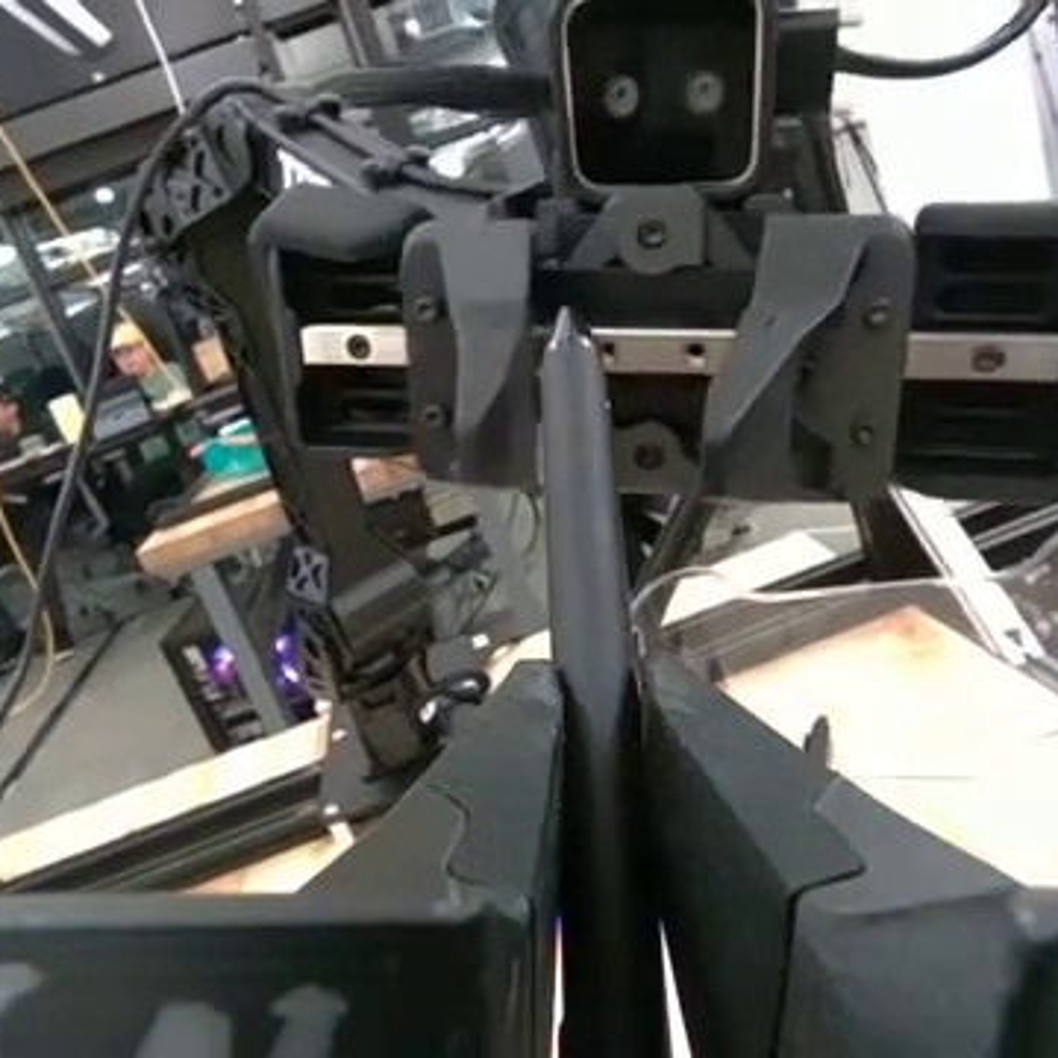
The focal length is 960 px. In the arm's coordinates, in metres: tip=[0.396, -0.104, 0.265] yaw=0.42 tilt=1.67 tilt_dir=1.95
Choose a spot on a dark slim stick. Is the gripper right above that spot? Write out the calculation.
Dark slim stick: at (568, 559)
Going straight down, the gripper lands at: (594, 704)
Gap right in the picture ≈ 0.002 m
Gap up in the picture ≈ 0.005 m
Picture right, in the arm's axes = (cos(yaw), sin(yaw)) = (cos(0.42), sin(0.42)) = (0.913, 0.408)
Picture up, in the arm's axes = (-sin(yaw), cos(yaw)) = (-0.408, 0.913)
Move = gap right * picture right + gap up * picture up = 0.002 * (0.913, 0.408) + 0.005 * (-0.408, 0.913) = (0.000, 0.005) m
Target = tip + move = (0.396, -0.104) + (0.000, 0.005) = (0.396, -0.099) m
Distance to move = sqrt(0.000^2 + 0.005^2) = 0.005 m
Lined up (within 0.02 m)? 0.005 < 0.02, so yes
